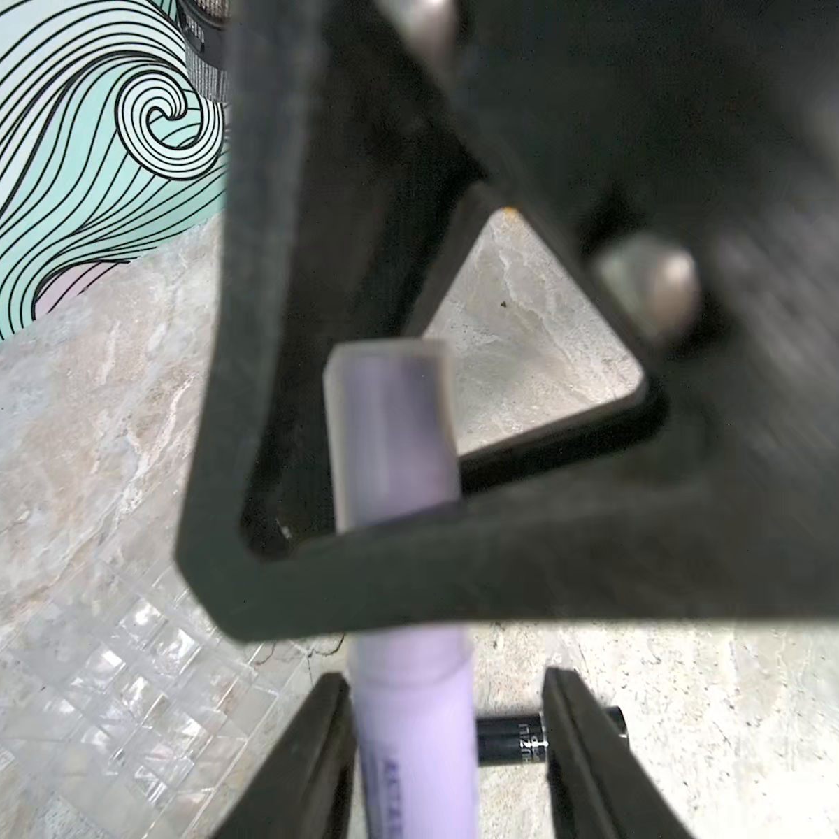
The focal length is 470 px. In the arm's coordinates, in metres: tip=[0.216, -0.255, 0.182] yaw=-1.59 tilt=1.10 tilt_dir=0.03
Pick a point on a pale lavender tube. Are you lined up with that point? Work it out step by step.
Pale lavender tube: pixel (439, 776)
Spot straight below the gripper: (484, 753)
Error right in the image ≈ 0.002 m
Error up in the image ≈ -0.014 m
Image right, in the arm's axes = (cos(yaw), sin(yaw)) = (cos(-1.59), sin(-1.59)) = (-0.019, -1.000)
Image up, in the arm's axes = (-sin(yaw), cos(yaw)) = (1.000, -0.019)
Move = error right × image right + error up × image up = 0.002 × (-0.019, -1.000) + (-0.014) × (1.000, -0.019) = (-0.014, -0.002) m
New position = tip + move = (0.216, -0.255) + (-0.014, -0.002) = (0.202, -0.257) m
Length of the move = √((-0.014)² + (-0.002)²) = 0.014 m
Lined up (within 0.02 m)? 0.014 < 0.02, so yes
